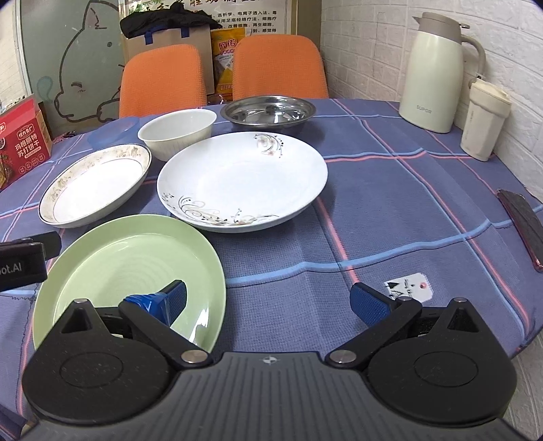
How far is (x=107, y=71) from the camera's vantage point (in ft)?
3.399

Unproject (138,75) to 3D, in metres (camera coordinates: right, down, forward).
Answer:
(-0.502, -0.549, 0.730)

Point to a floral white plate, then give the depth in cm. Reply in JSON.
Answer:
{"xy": [243, 180], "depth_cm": 27.8}

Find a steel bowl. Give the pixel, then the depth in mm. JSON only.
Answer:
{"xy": [268, 112], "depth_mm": 381}

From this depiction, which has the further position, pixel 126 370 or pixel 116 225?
pixel 116 225

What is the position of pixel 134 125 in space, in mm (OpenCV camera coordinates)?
(-218, -152, 334)

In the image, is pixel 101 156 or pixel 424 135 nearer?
pixel 101 156

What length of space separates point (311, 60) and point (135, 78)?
26.60 inches

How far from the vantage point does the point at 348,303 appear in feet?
0.558

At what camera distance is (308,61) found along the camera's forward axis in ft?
2.713

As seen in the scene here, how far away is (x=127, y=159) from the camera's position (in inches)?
12.20

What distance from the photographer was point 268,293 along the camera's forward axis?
0.179m

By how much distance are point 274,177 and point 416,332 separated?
228mm

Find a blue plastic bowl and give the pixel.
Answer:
(114,132)

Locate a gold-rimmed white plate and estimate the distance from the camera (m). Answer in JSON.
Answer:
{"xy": [95, 183], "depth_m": 0.283}

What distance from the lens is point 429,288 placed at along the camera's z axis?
0.569 ft

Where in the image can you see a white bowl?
(176, 134)

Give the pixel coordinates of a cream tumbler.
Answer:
(484,120)

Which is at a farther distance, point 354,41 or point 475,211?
point 354,41

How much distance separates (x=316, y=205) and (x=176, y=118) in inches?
10.23

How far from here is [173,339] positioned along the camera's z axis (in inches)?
2.45

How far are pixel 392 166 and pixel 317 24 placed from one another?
1233 millimetres

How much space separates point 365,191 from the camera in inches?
10.50
